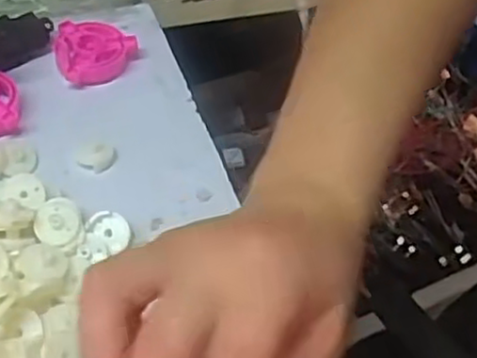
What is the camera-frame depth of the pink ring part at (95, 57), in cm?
46.7
